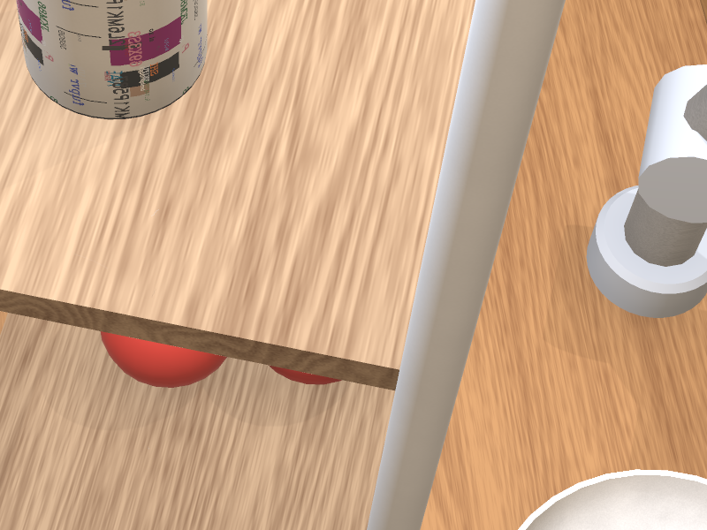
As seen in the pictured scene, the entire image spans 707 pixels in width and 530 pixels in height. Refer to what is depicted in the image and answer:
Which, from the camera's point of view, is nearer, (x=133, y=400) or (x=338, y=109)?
(x=338, y=109)

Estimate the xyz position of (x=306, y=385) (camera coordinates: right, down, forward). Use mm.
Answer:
(-26, 65, 908)

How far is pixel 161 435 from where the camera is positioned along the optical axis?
2.907 feet

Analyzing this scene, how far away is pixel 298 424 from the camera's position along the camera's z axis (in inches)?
35.24

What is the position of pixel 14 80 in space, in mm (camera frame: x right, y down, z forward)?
(-122, -66, 604)

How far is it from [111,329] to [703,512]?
0.415 m

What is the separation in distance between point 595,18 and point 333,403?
1.107ft

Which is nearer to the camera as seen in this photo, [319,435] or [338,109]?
[338,109]

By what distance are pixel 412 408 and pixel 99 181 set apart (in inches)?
5.34

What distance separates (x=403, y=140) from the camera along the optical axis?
60.3 centimetres

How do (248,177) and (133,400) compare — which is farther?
(133,400)

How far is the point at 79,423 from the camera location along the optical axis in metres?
0.886

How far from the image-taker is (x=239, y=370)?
91.0cm

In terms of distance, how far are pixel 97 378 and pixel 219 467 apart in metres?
0.084

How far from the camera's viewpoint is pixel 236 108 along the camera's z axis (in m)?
0.605

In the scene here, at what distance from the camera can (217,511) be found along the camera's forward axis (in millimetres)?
866

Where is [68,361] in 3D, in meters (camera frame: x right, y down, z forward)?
(-0.154, 0.052, 0.905)

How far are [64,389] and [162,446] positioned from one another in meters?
0.062

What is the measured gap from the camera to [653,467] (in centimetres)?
91.4

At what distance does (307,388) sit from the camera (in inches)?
35.71

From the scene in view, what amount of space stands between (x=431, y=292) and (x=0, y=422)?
449 mm
